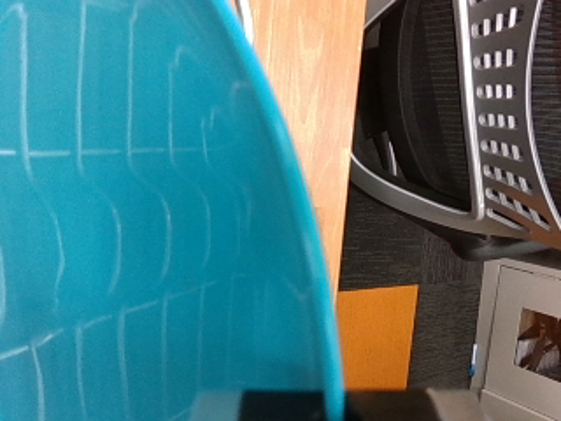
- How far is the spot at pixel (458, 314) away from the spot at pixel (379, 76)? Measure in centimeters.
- Estimated: 120.4 cm.
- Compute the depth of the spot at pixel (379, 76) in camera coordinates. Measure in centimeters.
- About 86.1 cm.
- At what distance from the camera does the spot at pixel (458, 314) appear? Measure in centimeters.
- Roughly 183.0 cm.
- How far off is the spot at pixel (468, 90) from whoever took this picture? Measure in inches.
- It's about 27.6 in away.
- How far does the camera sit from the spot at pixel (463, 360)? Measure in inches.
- The depth is 74.6 in.
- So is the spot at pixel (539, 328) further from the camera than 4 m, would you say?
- No.
